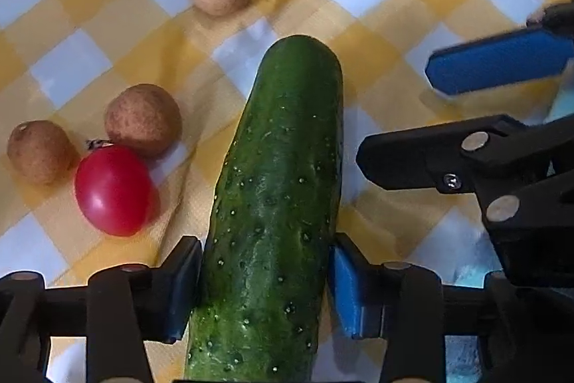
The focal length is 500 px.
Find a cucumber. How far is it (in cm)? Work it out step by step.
Pixel: (276, 200)
Edges: (213, 202), (336, 222)
Size in the image = sqrt((336 - 213)**2 + (222 - 202)**2) = 125 px
Real size ~ 3.6 cm
Distance from the camera = focal length * real size / size in the image = 500 * 3.6 / 125 = 14.4 cm
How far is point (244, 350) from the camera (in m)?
0.118
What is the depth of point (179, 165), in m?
0.181
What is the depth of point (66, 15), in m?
0.212
